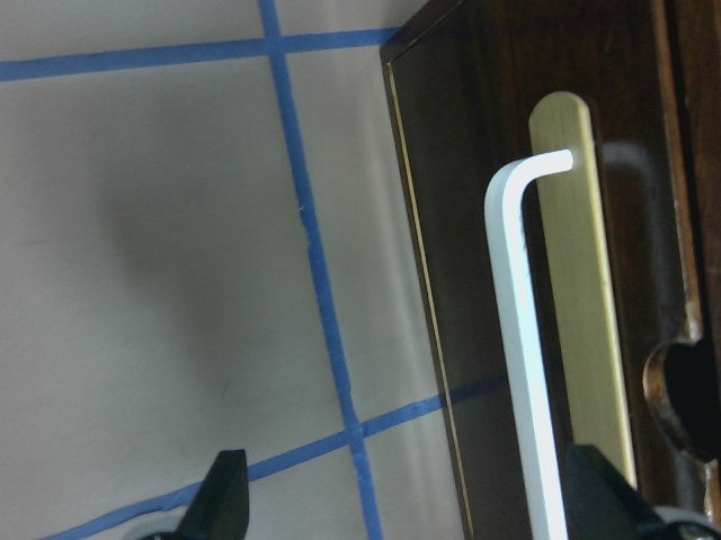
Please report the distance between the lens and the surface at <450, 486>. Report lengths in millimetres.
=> about 382 mm
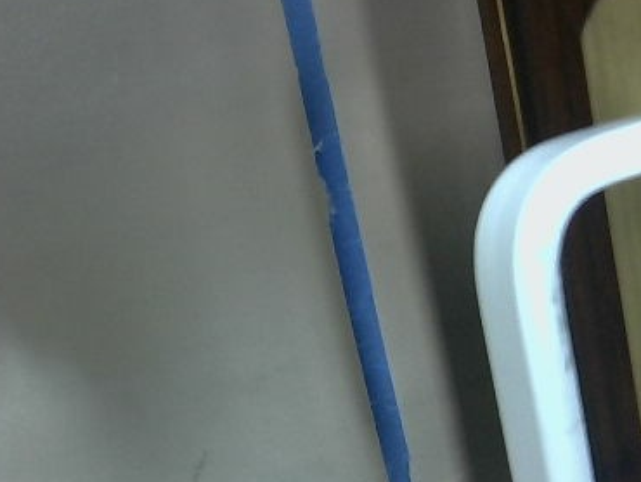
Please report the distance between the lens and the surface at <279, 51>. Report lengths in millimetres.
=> about 268 mm
